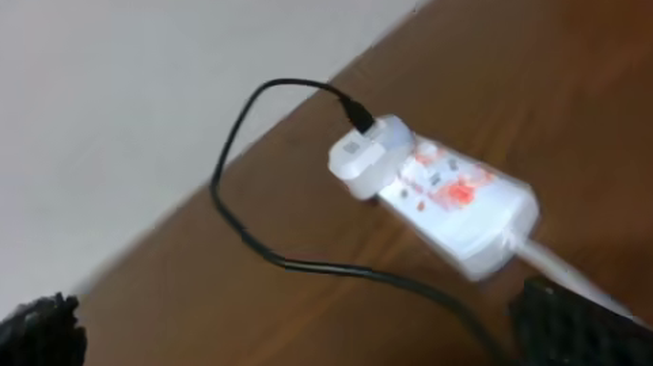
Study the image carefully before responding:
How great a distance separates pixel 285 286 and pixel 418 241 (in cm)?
11.8

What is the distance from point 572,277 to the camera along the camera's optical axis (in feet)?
0.758

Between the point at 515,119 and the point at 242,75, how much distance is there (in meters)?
0.356

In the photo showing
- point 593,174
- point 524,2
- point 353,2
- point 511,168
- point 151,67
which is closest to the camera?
point 593,174

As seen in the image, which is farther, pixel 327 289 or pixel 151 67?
pixel 151 67

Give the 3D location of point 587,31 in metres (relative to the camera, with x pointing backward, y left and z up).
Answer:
(-0.388, -0.218, 0.128)

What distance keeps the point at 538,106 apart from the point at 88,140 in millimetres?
506

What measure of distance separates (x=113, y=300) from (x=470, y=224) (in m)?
0.443

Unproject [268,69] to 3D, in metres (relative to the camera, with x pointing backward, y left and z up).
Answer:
(-0.593, 0.081, 0.155)

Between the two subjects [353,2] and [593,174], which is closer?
[593,174]

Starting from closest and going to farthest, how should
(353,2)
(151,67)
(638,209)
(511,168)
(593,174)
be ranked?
(638,209), (593,174), (511,168), (151,67), (353,2)

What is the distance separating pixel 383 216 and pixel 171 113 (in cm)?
34.4

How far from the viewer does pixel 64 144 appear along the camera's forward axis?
0.532m

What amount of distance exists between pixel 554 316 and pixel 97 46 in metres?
0.561

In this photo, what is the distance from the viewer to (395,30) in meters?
0.618

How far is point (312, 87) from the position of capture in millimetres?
625

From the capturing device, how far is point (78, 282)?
1.988 ft

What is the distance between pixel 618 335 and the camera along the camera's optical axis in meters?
0.073

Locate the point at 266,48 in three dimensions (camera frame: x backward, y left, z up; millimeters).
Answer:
(-582, 81, 182)

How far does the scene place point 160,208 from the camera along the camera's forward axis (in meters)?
0.610

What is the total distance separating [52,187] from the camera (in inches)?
21.45

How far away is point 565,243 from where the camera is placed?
0.874 feet

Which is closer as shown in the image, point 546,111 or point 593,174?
point 593,174
